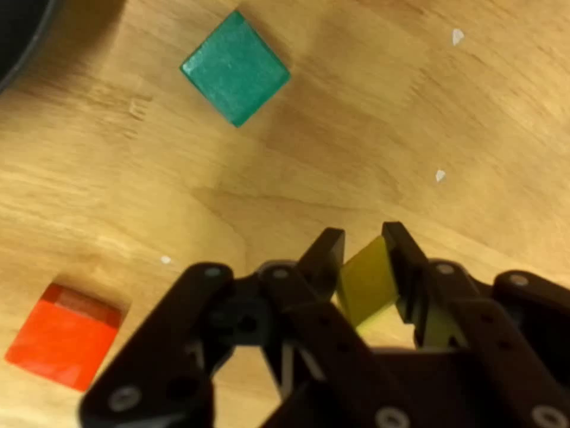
How far is it from the surface at x=221, y=273 over to the flat-faced yellow block seen at x=369, y=288?
A. 0.100m B. 0.032m C. 0.175m D. 0.057m
D
Is it the green cube seen at x=236, y=68 or the surface at x=321, y=101 that's closer to the camera?
A. the green cube seen at x=236, y=68 B. the surface at x=321, y=101
A
I want to know how far the flat-faced yellow block seen at x=369, y=288 is from the camera.
A. 0.075m B. 0.152m
B
From the green cube seen at x=236, y=68, how far is the surface at x=239, y=280?
A. 0.097m B. 0.046m
A
The surface at x=221, y=273 — depth?
A. 0.383m B. 0.216m C. 0.069m D. 0.122m
D
how far is the surface at x=285, y=349 from the surface at x=321, y=101 in real life
A. 0.223m B. 0.141m C. 0.056m D. 0.089m
B
Tell me the depth offset from the surface at x=177, y=112 to the surface at x=15, y=384.
A. 0.094m B. 0.044m
B
